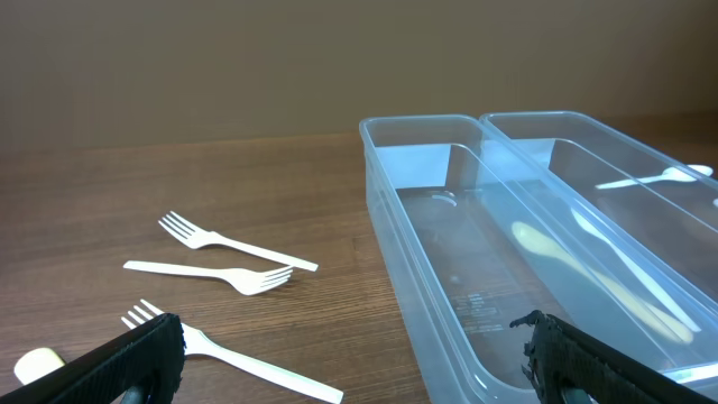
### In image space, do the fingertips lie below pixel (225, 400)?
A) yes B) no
B) no

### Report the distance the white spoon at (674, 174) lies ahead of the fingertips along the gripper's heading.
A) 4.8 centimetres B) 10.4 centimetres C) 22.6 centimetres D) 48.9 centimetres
C) 22.6 centimetres

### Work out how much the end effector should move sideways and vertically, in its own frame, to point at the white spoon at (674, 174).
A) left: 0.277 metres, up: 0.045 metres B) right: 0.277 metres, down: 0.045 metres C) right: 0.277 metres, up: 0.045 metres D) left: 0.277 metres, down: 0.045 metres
B) right: 0.277 metres, down: 0.045 metres

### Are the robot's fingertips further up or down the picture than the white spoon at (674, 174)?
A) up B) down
B) down

